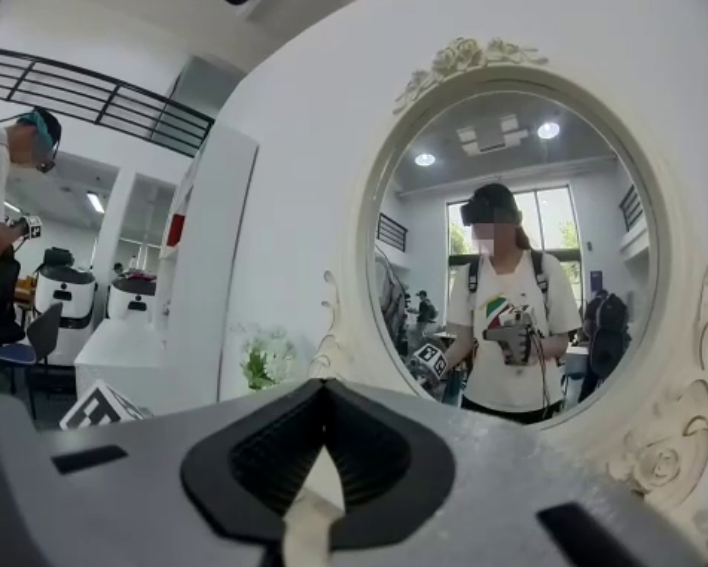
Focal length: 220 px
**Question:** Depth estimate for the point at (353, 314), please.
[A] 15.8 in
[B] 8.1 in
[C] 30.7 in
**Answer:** A

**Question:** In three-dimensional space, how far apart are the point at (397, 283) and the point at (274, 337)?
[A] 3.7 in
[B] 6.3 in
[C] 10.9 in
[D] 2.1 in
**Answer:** C

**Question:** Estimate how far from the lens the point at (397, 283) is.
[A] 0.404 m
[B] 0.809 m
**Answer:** A

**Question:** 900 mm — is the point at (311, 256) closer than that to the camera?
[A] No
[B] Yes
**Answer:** B

